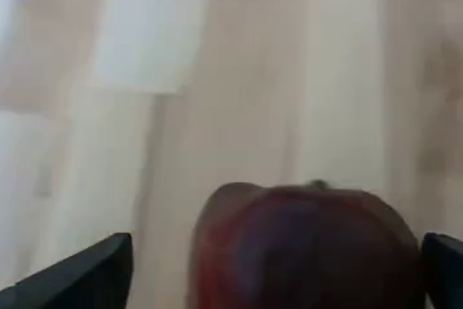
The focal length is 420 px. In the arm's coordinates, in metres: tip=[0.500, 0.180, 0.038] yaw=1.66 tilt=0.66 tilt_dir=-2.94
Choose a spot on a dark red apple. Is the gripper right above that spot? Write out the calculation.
Dark red apple: at (309, 282)
Going straight down, the gripper lands at: (280, 250)
Gap right in the image: about 0.006 m
Gap up in the image: about -0.009 m
Image right, in the arm's axes = (cos(yaw), sin(yaw)) = (cos(1.66), sin(1.66)) = (-0.089, 0.996)
Image up, in the arm's axes = (-sin(yaw), cos(yaw)) = (-0.996, -0.089)
Move = gap right * image right + gap up * image up = 0.006 * (-0.089, 0.996) + (-0.009) * (-0.996, -0.089) = (0.008, 0.007) m
Target = tip + move = (0.500, 0.180) + (0.008, 0.007) = (0.508, 0.187) m
Length of the move = sqrt(0.008^2 + 0.007^2) = 0.011 m
Lined up (within 0.02 m)? 0.011 < 0.02, so yes
